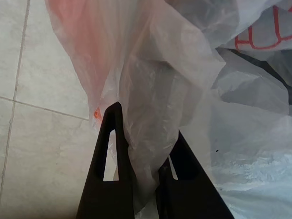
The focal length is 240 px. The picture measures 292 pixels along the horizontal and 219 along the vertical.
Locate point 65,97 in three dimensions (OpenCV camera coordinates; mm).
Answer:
(-133, -19, 375)

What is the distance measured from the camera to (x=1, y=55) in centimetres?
32.5

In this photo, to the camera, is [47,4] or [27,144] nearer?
[47,4]

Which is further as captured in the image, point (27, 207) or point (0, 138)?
point (27, 207)

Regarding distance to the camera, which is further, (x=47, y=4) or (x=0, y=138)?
(x=0, y=138)

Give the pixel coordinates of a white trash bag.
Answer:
[172, 58]

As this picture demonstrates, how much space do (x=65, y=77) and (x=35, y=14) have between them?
97 millimetres

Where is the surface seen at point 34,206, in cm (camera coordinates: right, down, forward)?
(-24.5, 21.2, 47.9)

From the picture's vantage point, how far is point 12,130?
385 millimetres

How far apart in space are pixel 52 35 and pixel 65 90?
0.087 meters

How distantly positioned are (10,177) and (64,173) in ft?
0.355

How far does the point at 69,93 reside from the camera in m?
0.373

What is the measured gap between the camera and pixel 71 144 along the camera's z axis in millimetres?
419

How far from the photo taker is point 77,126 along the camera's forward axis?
403 millimetres

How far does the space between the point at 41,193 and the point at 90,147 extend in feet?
0.529

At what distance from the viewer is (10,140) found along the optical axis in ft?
1.290

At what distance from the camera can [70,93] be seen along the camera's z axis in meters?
0.374

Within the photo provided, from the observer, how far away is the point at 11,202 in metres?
0.465
